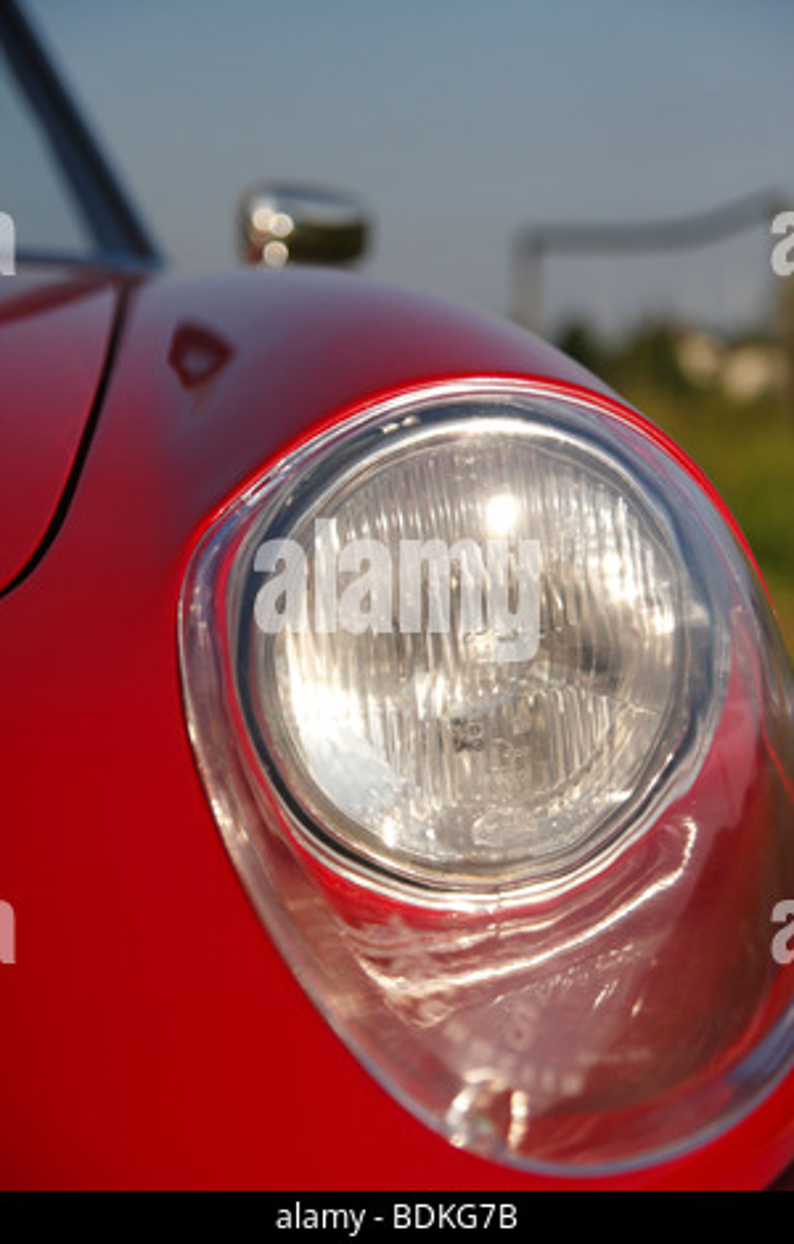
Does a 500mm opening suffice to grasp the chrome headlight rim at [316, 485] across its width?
yep
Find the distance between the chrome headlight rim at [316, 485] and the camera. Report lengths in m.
0.845
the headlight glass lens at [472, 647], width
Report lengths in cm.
17.7
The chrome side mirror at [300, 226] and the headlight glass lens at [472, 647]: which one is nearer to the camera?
headlight glass lens
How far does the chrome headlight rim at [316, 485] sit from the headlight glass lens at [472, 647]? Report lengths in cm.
8.6
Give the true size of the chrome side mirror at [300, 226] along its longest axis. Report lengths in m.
0.102
